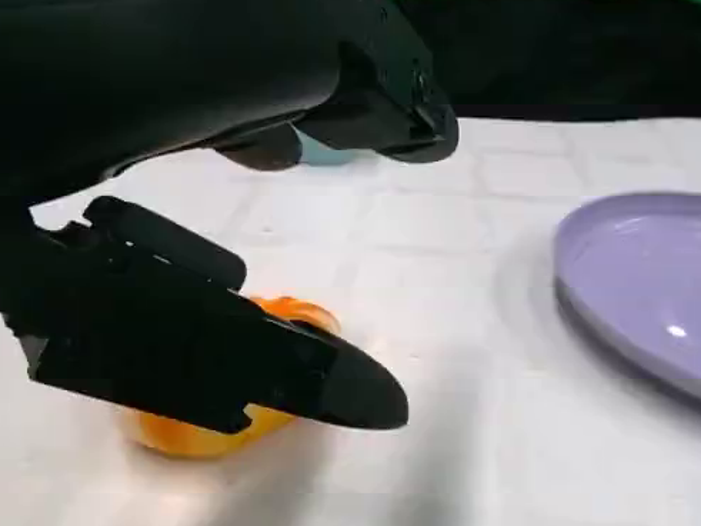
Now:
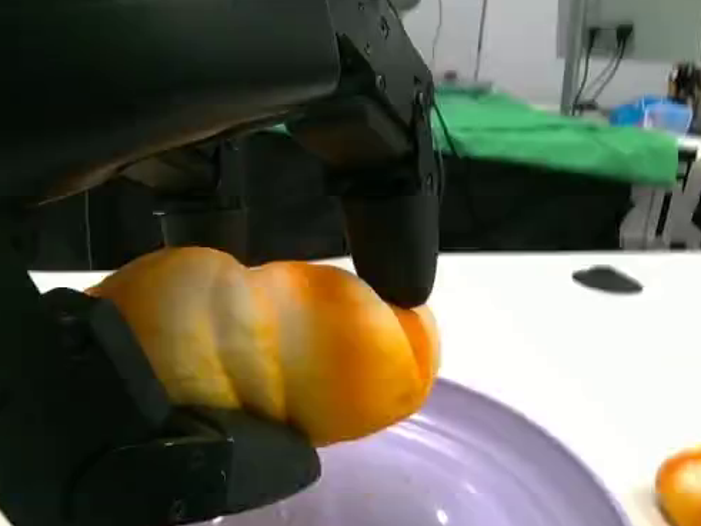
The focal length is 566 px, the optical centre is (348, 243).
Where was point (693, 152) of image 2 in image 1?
out of view
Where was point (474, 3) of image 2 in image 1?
out of view
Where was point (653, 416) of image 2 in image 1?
out of view
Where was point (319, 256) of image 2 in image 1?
[596, 116]
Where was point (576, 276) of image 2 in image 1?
out of view
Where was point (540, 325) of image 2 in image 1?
out of view
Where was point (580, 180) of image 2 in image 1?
out of view
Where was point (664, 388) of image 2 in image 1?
out of view
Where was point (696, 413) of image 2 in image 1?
out of view
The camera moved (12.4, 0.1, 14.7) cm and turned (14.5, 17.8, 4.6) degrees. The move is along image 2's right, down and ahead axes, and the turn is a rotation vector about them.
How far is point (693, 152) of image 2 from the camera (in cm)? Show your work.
Same point in image 1: out of view, so can't triangulate
Depth ≈ 81.4 cm
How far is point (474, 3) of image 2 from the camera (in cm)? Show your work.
Same point in image 1: out of view, so can't triangulate
Depth ≈ 200.5 cm
